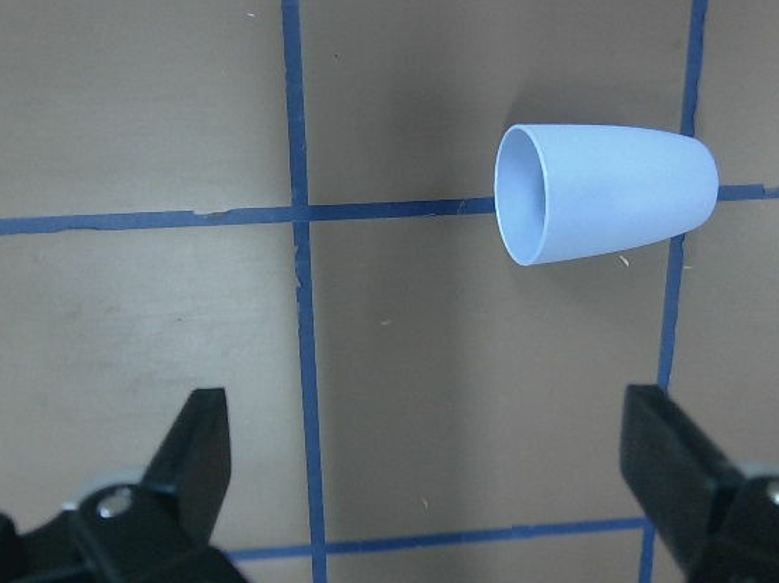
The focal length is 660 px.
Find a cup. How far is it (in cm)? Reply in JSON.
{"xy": [582, 190], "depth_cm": 33.2}
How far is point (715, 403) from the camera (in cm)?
45.5
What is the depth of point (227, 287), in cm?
40.6
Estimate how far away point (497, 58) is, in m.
0.385
